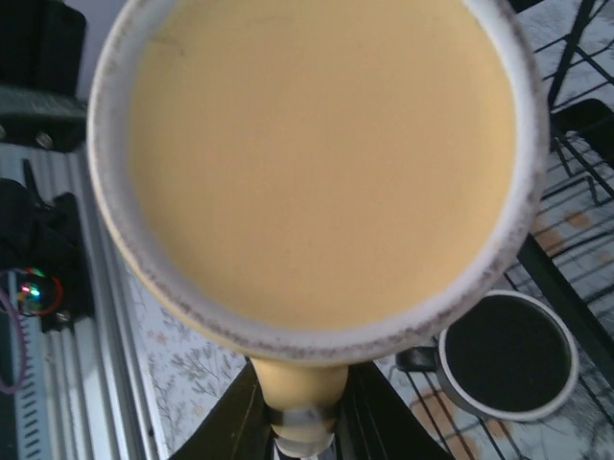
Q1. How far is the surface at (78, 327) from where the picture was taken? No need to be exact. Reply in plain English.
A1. It's about 51 centimeters away.

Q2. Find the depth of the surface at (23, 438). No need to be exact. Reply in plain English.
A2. It's 46 centimeters away.

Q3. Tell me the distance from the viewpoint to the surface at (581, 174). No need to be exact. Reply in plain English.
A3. I'd say 43 centimeters.

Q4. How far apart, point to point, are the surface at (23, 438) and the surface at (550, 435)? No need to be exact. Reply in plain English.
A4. The distance is about 55 centimeters.

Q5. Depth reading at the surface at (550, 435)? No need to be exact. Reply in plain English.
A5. The depth is 35 centimeters.

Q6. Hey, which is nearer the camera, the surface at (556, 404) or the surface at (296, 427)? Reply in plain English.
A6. It looks like the surface at (296, 427) is nearer.

